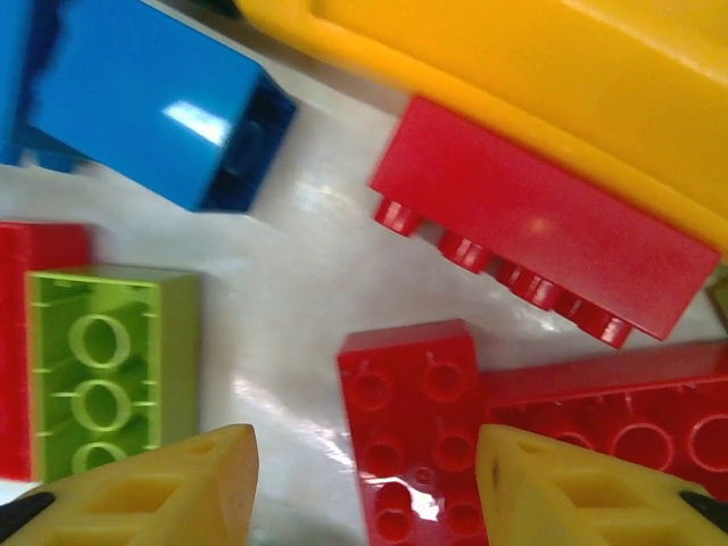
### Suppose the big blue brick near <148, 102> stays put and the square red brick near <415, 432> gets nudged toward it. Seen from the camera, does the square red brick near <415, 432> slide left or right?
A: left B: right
A

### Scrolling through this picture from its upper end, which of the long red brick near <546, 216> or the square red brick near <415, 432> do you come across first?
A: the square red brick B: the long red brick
B

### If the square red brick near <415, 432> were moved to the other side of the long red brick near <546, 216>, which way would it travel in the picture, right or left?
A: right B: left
A

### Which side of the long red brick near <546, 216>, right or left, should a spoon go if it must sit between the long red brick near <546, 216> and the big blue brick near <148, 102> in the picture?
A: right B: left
B

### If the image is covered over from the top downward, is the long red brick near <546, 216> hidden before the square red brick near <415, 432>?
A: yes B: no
A

